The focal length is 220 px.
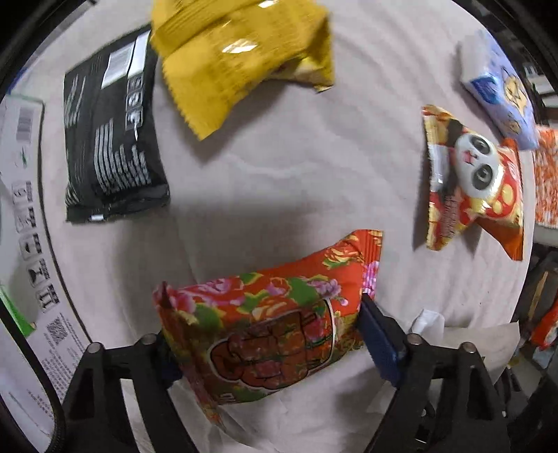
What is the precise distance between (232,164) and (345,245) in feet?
0.198

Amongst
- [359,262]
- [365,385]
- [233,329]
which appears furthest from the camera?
[365,385]

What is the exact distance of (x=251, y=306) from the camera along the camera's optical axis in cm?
7.6

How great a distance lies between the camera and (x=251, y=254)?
90mm

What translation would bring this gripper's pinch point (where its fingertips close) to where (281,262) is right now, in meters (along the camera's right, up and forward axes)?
(0.001, 0.023, -0.038)

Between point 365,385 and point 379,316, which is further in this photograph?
point 365,385

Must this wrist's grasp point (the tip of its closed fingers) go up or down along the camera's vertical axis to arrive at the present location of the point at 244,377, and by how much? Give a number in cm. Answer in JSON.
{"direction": "down", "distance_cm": 2.5}

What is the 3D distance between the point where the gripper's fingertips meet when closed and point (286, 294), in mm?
50

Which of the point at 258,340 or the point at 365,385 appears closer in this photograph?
the point at 258,340

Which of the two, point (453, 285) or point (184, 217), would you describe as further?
point (453, 285)

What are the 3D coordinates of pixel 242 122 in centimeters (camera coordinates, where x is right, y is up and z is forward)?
(-1.5, 4.6, 7.7)

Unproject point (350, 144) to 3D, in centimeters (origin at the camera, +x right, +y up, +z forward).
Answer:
(3.1, 4.0, 8.4)

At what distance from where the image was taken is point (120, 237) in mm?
84

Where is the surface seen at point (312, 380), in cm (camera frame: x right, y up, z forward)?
(2.1, -9.2, 11.4)

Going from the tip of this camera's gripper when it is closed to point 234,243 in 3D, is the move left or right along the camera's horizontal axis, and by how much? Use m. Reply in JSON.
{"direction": "left", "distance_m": 0.018}

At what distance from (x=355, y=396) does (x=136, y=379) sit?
14.6cm

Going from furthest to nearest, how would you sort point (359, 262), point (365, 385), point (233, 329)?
point (365, 385), point (359, 262), point (233, 329)

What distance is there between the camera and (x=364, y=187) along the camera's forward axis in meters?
0.090

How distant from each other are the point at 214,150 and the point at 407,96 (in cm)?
9.9

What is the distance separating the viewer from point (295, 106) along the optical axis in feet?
0.255

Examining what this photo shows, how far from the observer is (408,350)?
0.063m

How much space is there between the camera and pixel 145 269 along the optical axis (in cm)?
8.9

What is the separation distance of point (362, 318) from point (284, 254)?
50mm

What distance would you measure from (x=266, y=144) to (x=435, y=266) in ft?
0.383

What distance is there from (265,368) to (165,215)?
3.09 inches

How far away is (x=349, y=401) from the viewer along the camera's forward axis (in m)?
0.121

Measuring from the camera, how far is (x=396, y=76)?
2.91 inches
